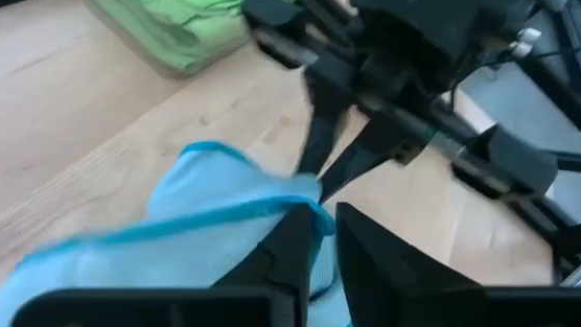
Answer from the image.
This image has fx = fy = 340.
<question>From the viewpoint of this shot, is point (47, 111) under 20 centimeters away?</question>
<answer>no</answer>
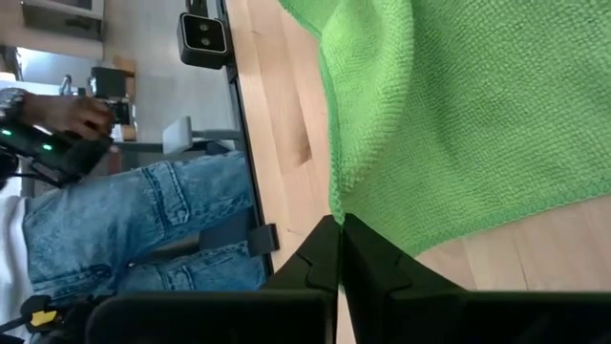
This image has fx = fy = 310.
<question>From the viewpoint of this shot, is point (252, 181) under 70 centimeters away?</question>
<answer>yes</answer>
